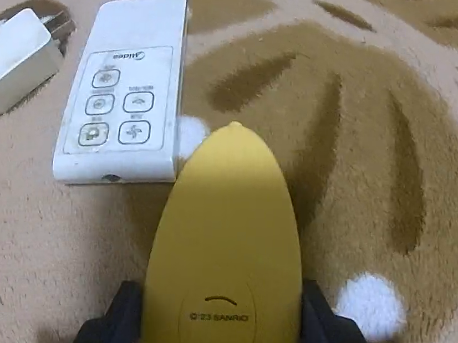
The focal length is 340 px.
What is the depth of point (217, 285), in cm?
10.9
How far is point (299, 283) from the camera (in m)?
0.108
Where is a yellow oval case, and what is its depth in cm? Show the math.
Location: (220, 277)
Edge pixels: (142, 305), (300, 320)
Size in pixels = √((300 − 142)² + (320 − 305)²) = 159 px
Physical size ≈ 5.2 cm
Distance = focal length × physical size ÷ size in pixels = 340 × 5.2 ÷ 159 = 11.1 cm
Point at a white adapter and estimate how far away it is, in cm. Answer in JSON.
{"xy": [15, 61], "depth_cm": 14.7}
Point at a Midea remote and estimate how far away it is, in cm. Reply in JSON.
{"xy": [126, 94], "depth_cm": 13.6}
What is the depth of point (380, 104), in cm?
14.2
